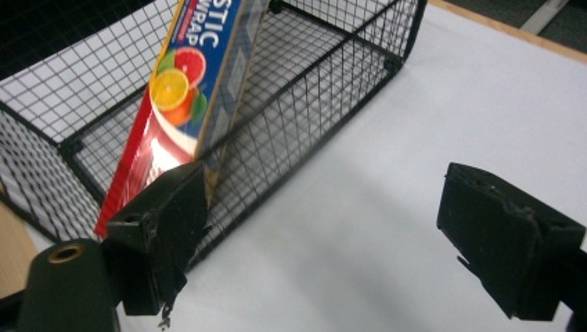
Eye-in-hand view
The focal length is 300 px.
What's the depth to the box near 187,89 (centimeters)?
20.9

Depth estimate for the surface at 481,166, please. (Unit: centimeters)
25.9

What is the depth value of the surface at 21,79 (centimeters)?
36.5

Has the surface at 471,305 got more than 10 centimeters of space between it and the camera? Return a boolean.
True

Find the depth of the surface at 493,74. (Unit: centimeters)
31.2

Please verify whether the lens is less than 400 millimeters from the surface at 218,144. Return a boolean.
True

